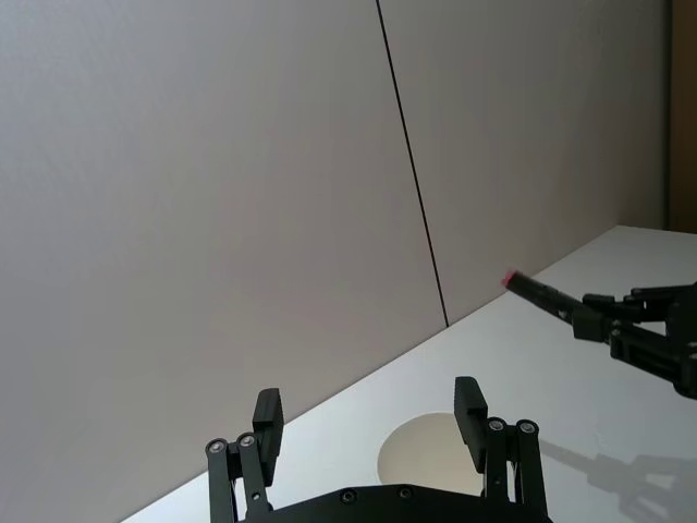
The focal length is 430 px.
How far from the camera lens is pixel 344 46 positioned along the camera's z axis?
49.5cm

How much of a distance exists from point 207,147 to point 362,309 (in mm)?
276

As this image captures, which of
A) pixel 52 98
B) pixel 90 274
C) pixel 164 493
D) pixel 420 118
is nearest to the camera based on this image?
pixel 52 98

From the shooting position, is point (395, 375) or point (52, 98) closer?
point (52, 98)

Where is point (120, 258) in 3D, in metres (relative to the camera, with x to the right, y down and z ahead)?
(-0.228, 0.004, 0.423)

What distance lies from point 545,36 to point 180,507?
777 mm

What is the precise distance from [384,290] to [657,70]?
2.179 ft

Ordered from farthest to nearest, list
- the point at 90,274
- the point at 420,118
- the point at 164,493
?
the point at 420,118 > the point at 164,493 > the point at 90,274

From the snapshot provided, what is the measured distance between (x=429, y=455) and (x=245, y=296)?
277 mm

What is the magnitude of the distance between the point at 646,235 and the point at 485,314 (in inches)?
14.80

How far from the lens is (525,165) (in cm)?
66.1

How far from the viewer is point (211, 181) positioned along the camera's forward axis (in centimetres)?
45.3

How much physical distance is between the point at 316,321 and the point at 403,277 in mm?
137

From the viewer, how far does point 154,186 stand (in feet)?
1.402

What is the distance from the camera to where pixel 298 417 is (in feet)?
1.761

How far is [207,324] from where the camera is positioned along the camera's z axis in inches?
18.72

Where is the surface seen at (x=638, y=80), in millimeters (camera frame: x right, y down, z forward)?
(511, -310, 752)

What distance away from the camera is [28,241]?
1.264 ft

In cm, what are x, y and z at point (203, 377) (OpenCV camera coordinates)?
(-16.6, 13.8, 48.3)

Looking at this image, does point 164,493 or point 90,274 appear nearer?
point 90,274

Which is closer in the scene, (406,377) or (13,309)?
(13,309)

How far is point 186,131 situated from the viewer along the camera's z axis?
433 millimetres

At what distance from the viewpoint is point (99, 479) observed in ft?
1.466
